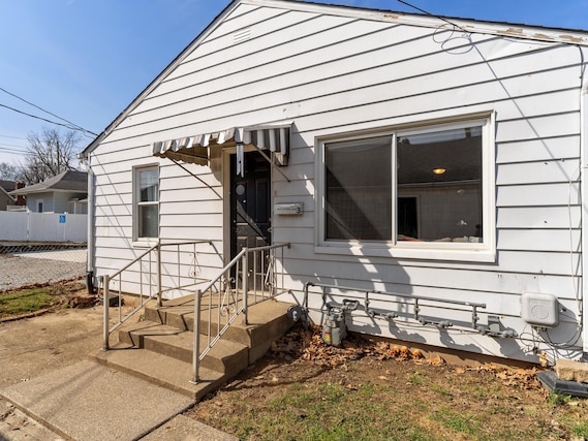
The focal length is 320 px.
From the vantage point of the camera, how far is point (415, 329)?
361cm

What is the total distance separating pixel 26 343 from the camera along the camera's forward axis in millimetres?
4062

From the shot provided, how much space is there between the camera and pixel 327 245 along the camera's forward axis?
4114 millimetres

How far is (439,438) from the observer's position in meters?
2.29

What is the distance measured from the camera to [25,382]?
2.99 m

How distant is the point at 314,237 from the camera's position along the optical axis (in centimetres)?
415

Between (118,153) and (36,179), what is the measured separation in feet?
133

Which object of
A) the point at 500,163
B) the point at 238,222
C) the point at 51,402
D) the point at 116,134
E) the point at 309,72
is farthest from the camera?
the point at 116,134

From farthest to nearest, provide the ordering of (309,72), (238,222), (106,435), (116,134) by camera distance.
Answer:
(116,134)
(238,222)
(309,72)
(106,435)

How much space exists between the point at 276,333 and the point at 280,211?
1.55 m

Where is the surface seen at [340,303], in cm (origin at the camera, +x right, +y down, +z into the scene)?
(57, 102, 400)

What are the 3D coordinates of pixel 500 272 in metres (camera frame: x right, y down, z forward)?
(2.02, 0.51, 3.24)

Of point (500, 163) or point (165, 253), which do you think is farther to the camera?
point (165, 253)

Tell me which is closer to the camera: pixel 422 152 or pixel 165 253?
pixel 422 152

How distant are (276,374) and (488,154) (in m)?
3.05

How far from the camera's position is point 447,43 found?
3.48 meters

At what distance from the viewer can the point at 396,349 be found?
3.68m

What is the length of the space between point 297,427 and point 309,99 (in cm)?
361

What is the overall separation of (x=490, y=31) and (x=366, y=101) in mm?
1325

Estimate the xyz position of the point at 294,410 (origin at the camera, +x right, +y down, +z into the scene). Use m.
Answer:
(0.00, 1.53, 2.59)

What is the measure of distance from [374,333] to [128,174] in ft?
17.1

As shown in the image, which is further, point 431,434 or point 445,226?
point 445,226

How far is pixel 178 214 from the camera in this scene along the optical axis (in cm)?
543
